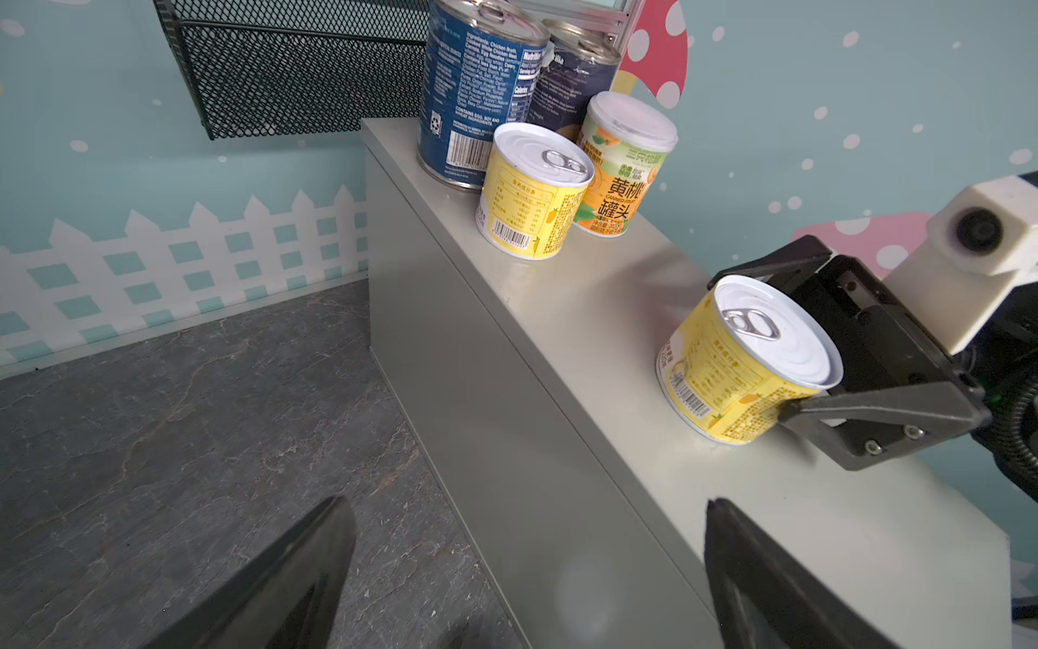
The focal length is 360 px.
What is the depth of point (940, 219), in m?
0.188
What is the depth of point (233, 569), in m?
0.380
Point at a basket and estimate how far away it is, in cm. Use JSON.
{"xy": [286, 66], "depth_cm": 28.9}
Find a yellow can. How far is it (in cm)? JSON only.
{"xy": [747, 355], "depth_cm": 17.9}
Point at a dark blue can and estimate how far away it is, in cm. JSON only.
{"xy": [484, 48], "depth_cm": 23.5}
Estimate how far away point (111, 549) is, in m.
0.364
